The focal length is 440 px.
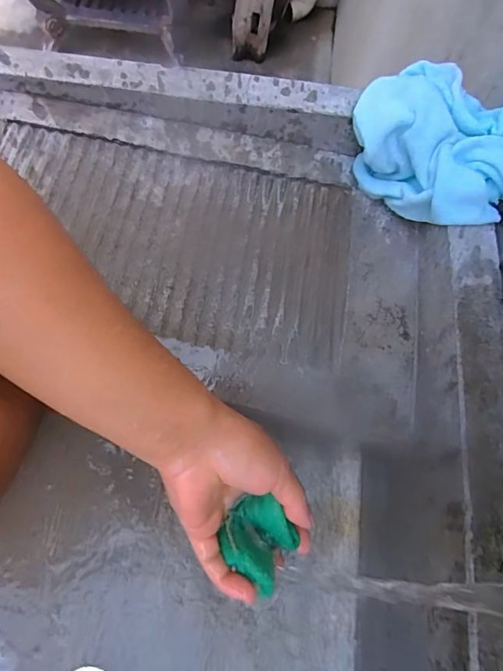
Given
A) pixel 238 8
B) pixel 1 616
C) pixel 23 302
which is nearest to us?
pixel 23 302

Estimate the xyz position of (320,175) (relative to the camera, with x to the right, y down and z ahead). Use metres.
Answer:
(0.066, -0.157, 0.424)

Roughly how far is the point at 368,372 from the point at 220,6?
1788mm

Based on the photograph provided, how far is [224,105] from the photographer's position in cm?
39.4

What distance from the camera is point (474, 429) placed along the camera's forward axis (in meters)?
0.31

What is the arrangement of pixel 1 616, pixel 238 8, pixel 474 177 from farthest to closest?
pixel 238 8 → pixel 1 616 → pixel 474 177

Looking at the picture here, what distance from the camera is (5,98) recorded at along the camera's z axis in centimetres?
40.1

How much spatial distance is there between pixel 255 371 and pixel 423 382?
13.2cm

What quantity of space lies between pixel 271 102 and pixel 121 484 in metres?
0.41

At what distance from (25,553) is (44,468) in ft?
0.26

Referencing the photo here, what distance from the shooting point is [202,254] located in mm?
395

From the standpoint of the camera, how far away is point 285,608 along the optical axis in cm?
45.6

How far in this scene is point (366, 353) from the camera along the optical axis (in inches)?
15.17

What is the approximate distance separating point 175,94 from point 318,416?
1.034 feet

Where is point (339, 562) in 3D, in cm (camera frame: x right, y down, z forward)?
(8.1, 21.3, 46.7)

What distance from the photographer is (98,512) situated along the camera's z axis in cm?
46.3

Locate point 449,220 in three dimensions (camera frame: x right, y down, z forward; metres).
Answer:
(0.154, -0.092, 0.355)

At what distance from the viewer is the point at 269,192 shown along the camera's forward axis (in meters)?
0.42

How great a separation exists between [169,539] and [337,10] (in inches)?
78.05

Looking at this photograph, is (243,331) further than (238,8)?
No

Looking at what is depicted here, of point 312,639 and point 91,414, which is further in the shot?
point 312,639

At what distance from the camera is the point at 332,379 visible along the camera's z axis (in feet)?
1.23
